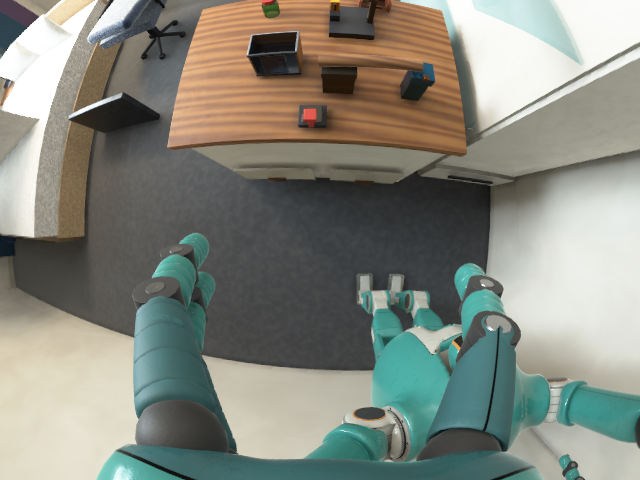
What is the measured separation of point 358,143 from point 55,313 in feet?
10.745

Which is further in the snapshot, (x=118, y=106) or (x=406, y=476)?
(x=118, y=106)

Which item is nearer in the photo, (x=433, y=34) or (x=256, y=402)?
(x=433, y=34)

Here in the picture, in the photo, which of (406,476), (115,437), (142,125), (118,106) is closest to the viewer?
(406,476)

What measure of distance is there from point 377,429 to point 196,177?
1.694 meters

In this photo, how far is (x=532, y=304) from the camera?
1.008 m

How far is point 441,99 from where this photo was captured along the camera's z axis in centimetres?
69.7

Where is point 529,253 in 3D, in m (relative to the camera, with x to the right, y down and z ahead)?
(1.172, 0.075, 1.077)

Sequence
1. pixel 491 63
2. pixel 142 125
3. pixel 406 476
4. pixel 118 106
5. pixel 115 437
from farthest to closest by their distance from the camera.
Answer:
pixel 142 125 > pixel 118 106 > pixel 115 437 > pixel 491 63 > pixel 406 476

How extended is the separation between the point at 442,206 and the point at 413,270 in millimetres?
458

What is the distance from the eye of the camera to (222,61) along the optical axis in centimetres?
71.0

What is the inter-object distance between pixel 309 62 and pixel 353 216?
3.179ft

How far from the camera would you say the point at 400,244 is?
5.017ft

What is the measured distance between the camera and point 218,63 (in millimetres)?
711

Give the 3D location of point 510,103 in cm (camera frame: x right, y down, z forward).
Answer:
(58.0, -41.6, 53.8)

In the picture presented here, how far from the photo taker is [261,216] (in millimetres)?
1545

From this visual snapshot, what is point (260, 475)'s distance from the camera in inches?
0.93

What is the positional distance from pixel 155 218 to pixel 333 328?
1.477 m

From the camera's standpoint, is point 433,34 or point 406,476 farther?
point 433,34

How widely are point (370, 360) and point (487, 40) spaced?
1.865 m

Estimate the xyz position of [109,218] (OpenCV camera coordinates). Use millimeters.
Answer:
(-1743, -178, 1587)

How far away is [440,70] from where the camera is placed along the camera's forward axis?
2.258 ft

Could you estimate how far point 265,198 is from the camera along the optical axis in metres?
1.537
